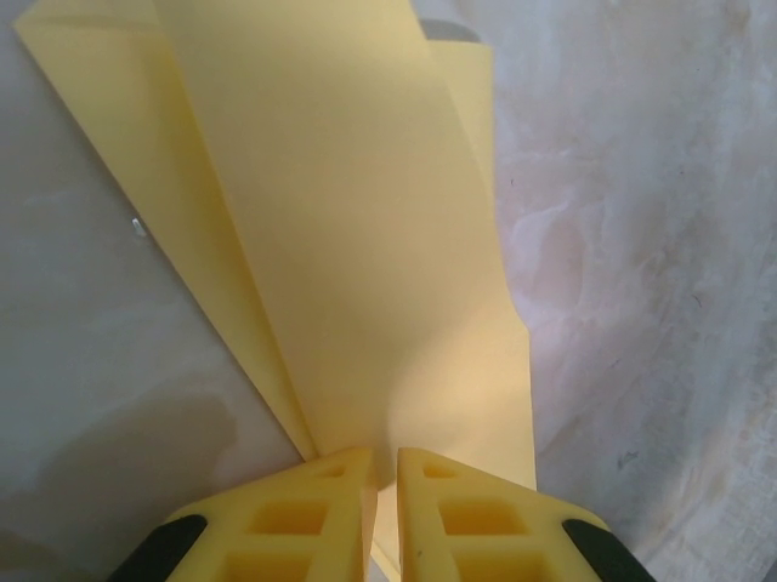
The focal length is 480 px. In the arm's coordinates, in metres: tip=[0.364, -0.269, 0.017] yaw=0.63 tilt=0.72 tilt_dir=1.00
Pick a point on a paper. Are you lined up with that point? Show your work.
Paper: pixel (333, 130)
Spot straight below the gripper: (381, 466)
Error right in the image ≈ -0.010 m
Error up in the image ≈ 0.063 m
Image right, in the arm's axes = (cos(yaw), sin(yaw)) = (cos(0.63), sin(0.63)) = (0.808, 0.589)
Image up, in the arm's axes = (-sin(yaw), cos(yaw)) = (-0.589, 0.808)
Move = error right * image right + error up * image up = -0.010 * (0.808, 0.589) + 0.063 * (-0.589, 0.808) = (-0.045, 0.045) m
Target = tip + move = (0.364, -0.269) + (-0.045, 0.045) = (0.319, -0.224) m
Distance to move = sqrt((-0.045)^2 + 0.045^2) = 0.064 m
Lined up (within 0.02 m)? 0.064 >= 0.02, so no
